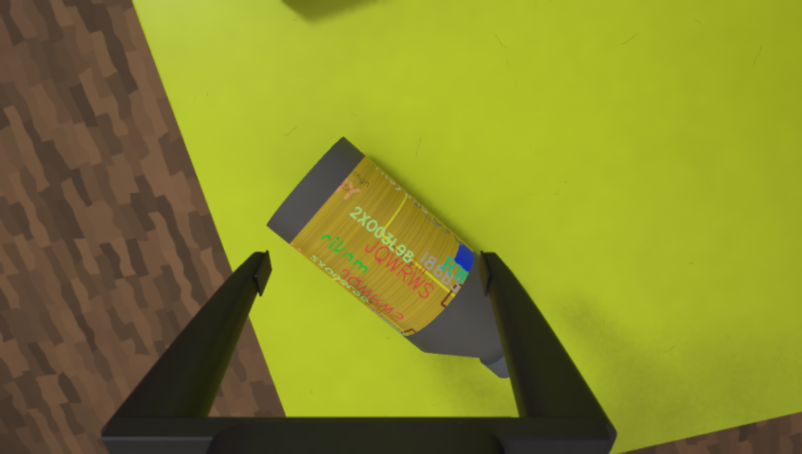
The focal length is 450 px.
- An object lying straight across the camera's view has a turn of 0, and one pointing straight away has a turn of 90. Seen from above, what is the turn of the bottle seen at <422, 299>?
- About 42 deg.
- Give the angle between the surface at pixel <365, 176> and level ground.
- About 55 deg.
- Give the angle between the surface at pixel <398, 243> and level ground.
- About 24 deg.
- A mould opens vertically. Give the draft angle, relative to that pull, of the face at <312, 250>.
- About 51 deg.
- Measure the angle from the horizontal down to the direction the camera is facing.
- About 76 deg.
